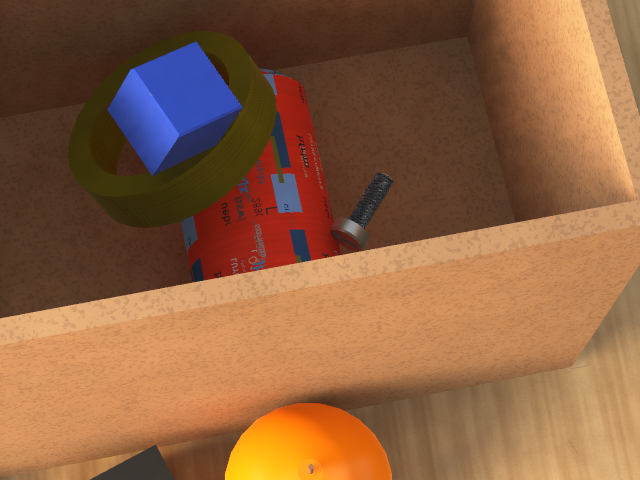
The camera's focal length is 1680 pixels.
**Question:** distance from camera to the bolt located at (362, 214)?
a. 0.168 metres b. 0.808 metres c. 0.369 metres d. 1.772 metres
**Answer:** b.

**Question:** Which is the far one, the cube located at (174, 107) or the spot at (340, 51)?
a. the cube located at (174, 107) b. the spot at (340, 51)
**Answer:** b.

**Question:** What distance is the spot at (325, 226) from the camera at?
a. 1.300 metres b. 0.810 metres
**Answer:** b.

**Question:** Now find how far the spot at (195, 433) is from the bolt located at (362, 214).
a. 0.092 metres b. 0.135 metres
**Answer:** b.

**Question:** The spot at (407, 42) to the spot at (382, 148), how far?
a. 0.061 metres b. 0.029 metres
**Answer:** a.

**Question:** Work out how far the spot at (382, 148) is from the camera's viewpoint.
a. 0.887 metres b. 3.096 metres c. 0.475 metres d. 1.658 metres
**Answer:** a.

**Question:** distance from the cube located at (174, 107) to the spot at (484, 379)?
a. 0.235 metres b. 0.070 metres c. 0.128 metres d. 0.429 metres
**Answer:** a.

